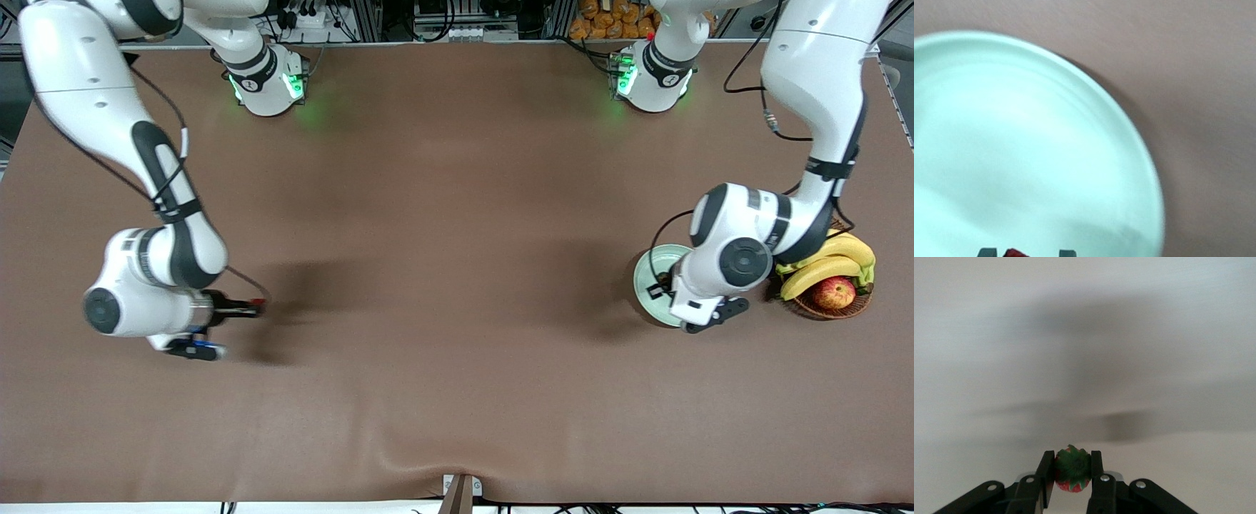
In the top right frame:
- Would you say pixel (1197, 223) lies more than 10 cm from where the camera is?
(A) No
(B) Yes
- B
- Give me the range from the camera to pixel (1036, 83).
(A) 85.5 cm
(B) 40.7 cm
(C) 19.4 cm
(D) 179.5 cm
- C
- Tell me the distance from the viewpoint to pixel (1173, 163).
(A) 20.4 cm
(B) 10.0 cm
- A
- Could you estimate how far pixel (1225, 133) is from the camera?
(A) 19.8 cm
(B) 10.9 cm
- A
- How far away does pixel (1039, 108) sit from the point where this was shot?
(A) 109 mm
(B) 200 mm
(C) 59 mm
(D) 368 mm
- B
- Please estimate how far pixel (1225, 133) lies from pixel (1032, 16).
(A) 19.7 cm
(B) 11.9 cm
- B
